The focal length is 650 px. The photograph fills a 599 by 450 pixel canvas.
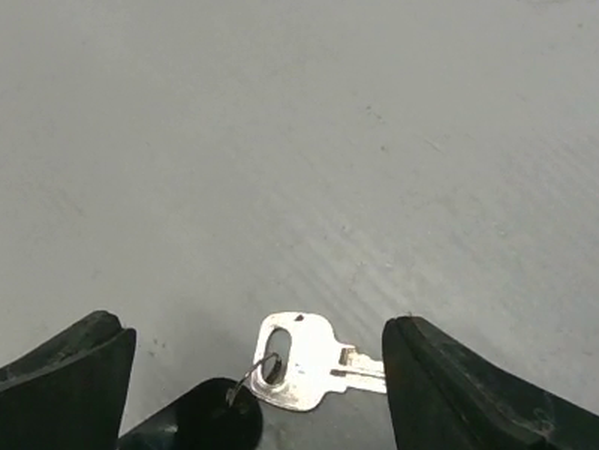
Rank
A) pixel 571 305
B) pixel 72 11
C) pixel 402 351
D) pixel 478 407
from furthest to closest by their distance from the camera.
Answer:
pixel 72 11 > pixel 571 305 > pixel 402 351 > pixel 478 407

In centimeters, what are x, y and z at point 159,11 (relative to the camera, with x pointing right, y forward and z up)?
(-4.4, 20.5, 6.7)

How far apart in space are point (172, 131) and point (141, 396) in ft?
0.25

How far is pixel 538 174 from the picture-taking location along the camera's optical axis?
17.0 centimetres

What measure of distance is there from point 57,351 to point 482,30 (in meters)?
0.14

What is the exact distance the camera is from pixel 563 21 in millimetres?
182

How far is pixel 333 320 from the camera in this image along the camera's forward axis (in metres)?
0.17

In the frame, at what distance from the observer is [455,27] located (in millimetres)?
187

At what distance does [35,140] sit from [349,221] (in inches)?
3.95

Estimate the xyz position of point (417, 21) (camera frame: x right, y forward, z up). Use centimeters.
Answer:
(3.3, 18.9, 5.8)

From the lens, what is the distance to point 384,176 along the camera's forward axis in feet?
0.58

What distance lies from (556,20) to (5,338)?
17.6 centimetres

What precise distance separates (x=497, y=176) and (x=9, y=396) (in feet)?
0.42

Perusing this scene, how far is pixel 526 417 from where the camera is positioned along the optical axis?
85 millimetres

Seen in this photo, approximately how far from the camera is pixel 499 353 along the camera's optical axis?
0.515 ft

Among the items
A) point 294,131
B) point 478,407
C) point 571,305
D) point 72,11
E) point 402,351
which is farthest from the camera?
point 72,11

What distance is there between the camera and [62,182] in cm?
19.0

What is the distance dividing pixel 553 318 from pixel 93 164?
13.2cm

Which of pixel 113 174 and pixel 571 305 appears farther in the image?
pixel 113 174

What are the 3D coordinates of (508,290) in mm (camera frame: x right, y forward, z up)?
(51, 161, -16)

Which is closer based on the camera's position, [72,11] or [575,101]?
[575,101]

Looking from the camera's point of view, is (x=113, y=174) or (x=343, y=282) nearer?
(x=343, y=282)

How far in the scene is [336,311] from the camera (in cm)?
16.6
